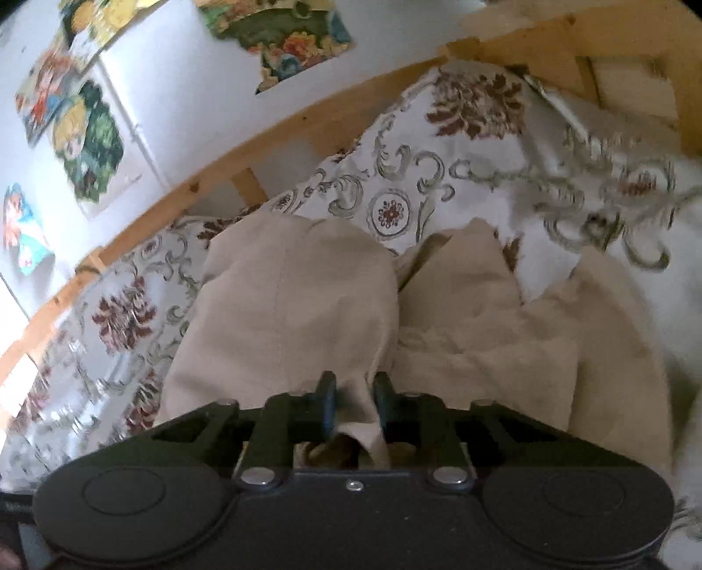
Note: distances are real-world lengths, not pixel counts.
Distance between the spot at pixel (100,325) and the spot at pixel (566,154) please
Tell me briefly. ~30.6 inches
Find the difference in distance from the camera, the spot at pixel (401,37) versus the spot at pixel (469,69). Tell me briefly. Approximately 5.2 inches.
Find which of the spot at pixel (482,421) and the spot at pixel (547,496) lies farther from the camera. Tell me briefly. Farther: the spot at pixel (482,421)
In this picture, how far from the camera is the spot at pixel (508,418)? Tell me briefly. I'd say 3.1 inches.
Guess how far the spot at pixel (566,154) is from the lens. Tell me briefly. Estimated at 10.7 inches.
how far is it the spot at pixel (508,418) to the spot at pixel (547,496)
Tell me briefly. About 1.4 inches.
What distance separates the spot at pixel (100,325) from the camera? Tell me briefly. The camera is 19.5 inches from the spot at pixel (100,325).
